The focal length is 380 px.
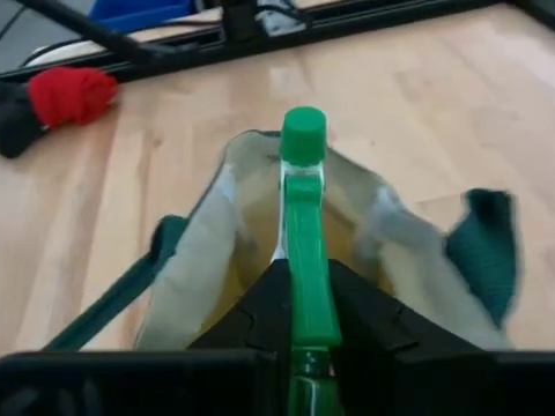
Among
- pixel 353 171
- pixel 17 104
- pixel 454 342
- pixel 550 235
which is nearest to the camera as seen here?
pixel 454 342

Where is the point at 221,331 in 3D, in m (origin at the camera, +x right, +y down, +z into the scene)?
(-0.010, 0.021, 0.064)

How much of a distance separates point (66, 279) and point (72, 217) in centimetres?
7.1

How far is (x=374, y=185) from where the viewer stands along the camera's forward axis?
146 millimetres

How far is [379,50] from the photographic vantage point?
0.481 meters

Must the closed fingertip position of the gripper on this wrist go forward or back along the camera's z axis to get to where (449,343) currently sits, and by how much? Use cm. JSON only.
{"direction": "back", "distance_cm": 4.9}

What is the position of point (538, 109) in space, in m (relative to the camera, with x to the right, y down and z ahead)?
(0.254, -0.097, 0.370)

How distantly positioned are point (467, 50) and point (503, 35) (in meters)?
0.057

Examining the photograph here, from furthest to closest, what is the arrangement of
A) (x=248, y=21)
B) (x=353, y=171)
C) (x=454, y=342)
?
1. (x=248, y=21)
2. (x=353, y=171)
3. (x=454, y=342)

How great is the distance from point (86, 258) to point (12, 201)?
0.135 meters

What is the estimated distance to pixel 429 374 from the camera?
4.7 cm

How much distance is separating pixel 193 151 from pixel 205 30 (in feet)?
0.800

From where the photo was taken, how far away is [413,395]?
52 millimetres

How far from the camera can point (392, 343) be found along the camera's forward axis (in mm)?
60

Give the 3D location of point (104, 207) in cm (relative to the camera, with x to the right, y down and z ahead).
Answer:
(-16.7, -0.1, 35.6)

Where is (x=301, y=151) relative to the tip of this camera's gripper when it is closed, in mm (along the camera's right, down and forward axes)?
(0, -37, 11)

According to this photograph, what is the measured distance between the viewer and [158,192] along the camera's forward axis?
0.360 m

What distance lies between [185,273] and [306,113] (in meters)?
0.066

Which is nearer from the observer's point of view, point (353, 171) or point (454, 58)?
point (353, 171)

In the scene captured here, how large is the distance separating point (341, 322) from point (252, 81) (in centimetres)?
43.3

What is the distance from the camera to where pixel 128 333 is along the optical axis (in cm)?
26.8

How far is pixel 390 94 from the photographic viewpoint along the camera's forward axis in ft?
1.365

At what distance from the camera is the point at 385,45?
19.12 inches

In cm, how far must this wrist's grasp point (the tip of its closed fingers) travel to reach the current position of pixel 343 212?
4.4

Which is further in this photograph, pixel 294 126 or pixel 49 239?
pixel 49 239

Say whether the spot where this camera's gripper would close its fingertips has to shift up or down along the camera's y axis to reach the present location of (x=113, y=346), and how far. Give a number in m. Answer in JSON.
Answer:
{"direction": "down", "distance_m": 0.080}

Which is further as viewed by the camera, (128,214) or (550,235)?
(128,214)
